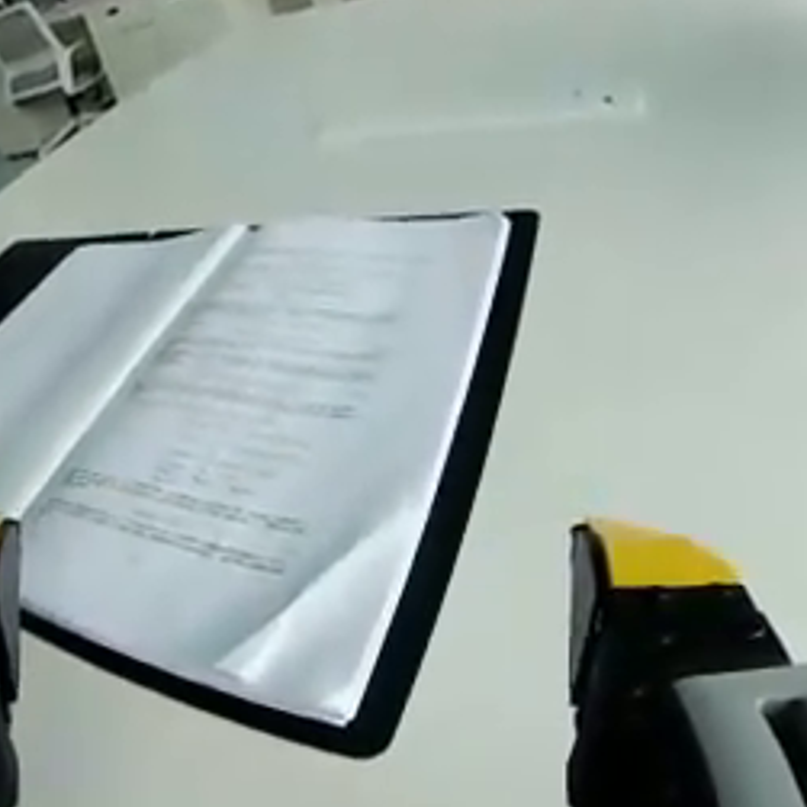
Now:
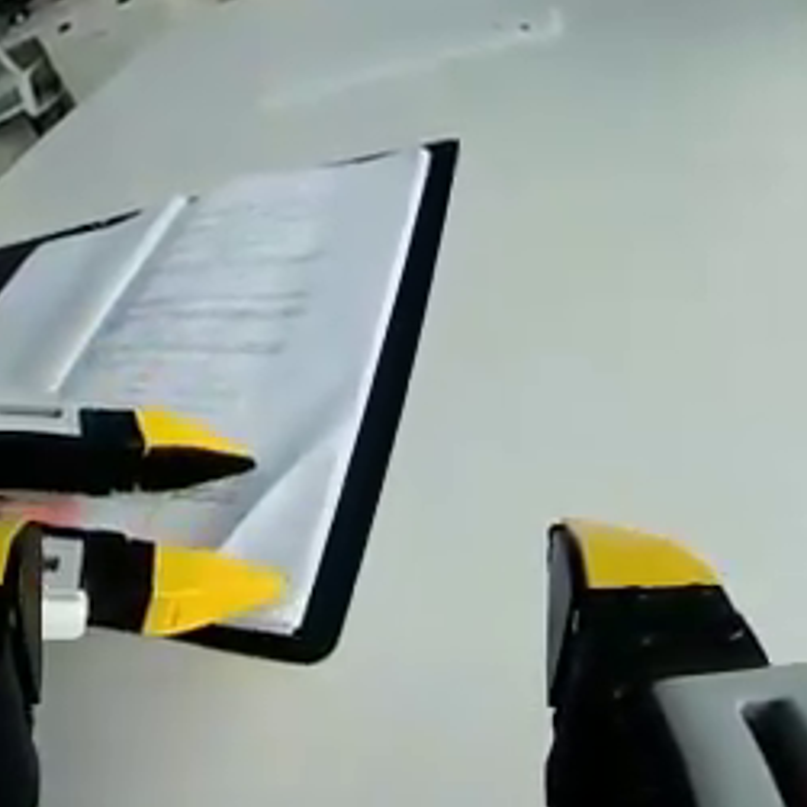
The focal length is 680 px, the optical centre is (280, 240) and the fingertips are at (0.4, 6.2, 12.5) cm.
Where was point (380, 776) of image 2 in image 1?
out of view
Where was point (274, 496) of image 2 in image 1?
[334, 576]
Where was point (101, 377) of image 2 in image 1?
[146, 415]
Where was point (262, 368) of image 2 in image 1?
[326, 433]
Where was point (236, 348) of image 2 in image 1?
[298, 408]
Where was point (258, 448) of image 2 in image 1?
[318, 520]
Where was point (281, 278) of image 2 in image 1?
[349, 337]
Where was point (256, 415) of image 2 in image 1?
[317, 484]
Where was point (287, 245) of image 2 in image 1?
[357, 302]
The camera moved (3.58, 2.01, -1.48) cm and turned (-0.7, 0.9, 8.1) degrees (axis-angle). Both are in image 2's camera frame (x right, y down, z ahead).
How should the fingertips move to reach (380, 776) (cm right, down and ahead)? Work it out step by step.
In image 1: out of view, so can't triangulate
Depth by eye ≈ 14.4 cm
Right of the camera ≈ 2.8 cm
Down from the camera ≈ 14.9 cm
From the fingertips = (right, down, depth) - fingertips = (2.8, 14.9, 14.4) - (0.4, 6.2, 12.5) = (2.4, 8.7, 1.9) cm
Between the fingers? no
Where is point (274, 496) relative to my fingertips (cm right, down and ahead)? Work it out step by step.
In image 1: (334, 576)
Lens distortion: too large to triangulate
Depth by eye ≈ 23.5 cm
Right of the camera ≈ -0.2 cm
Down from the camera ≈ 9.3 cm
From the fingertips = (right, down, depth) - fingertips = (-0.2, 9.3, 23.5) - (0.4, 6.2, 12.5) = (-0.6, 3.1, 11.0) cm
Between the fingers? no
